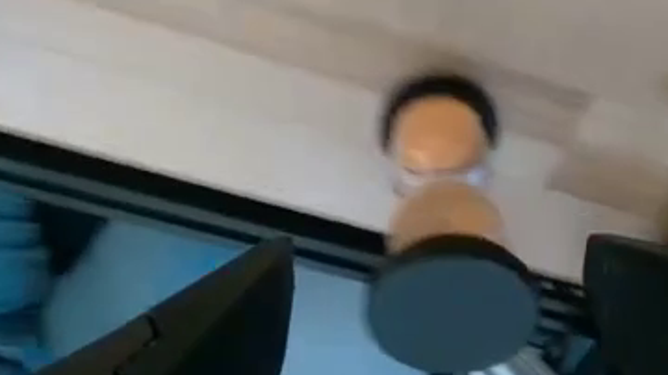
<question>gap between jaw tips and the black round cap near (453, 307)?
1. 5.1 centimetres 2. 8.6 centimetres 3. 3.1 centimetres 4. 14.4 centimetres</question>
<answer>1</answer>
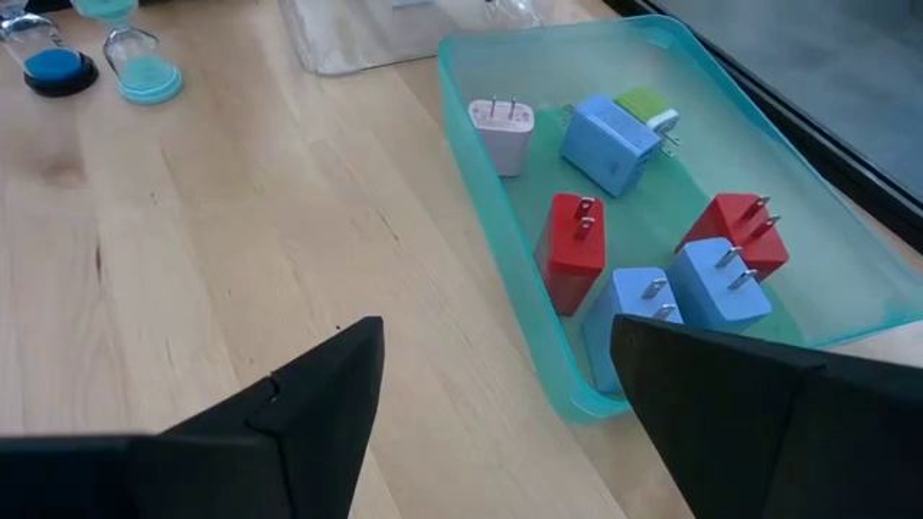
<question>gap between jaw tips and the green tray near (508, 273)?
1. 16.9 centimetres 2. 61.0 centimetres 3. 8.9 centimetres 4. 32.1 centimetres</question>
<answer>1</answer>
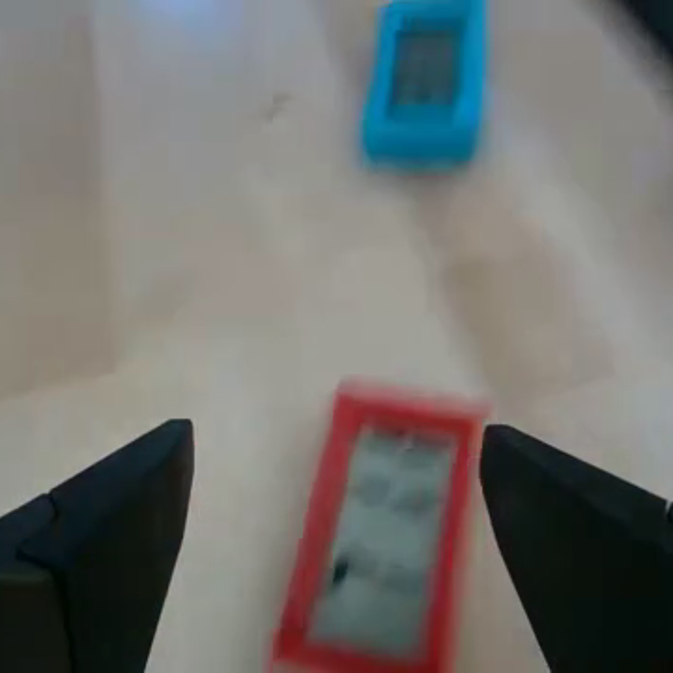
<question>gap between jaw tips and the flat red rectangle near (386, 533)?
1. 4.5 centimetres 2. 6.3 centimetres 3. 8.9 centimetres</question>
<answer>1</answer>
